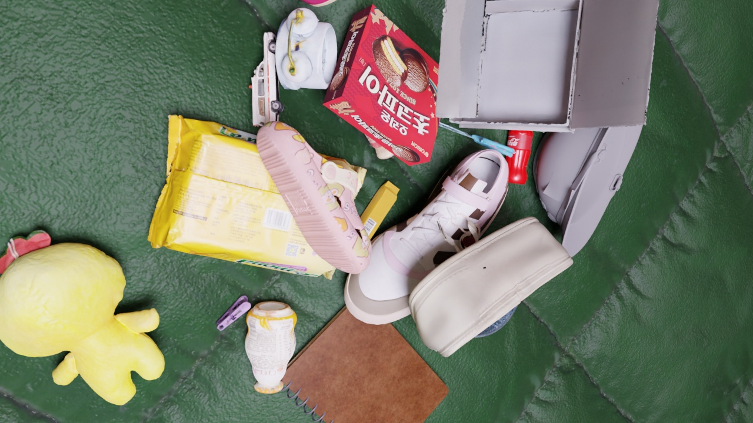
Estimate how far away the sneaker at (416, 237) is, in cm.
70.1
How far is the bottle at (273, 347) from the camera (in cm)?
67.9
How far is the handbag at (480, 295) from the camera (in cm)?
68.4
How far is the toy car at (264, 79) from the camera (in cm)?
64.7
